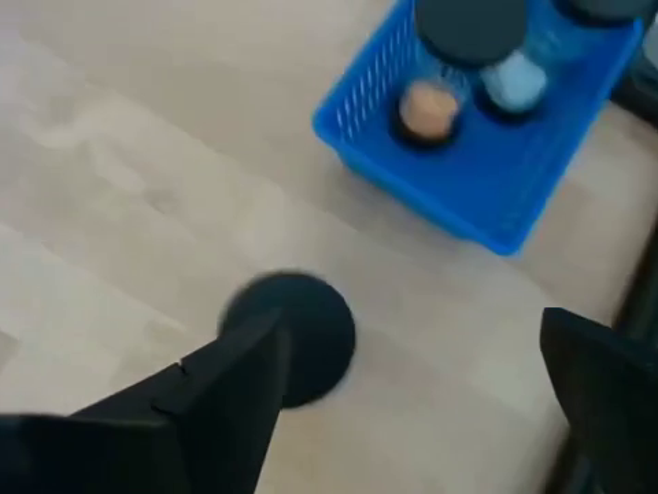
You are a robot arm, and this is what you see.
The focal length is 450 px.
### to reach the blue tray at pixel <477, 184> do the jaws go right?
Yes

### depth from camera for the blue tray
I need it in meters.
Roughly 0.269 m

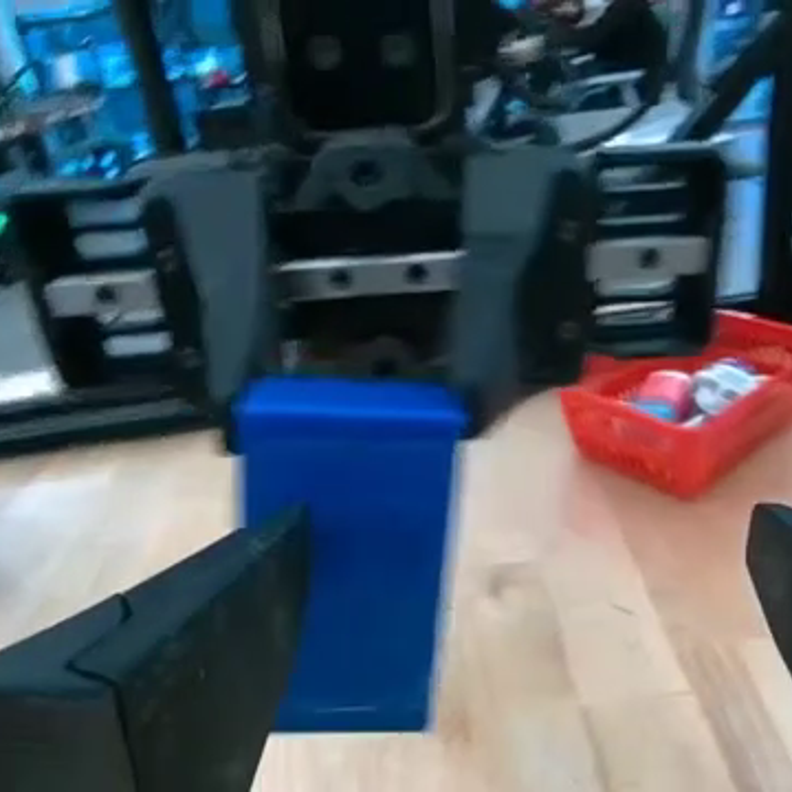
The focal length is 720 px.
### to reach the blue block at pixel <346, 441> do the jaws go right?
No

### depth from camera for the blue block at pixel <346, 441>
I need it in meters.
Roughly 0.108 m

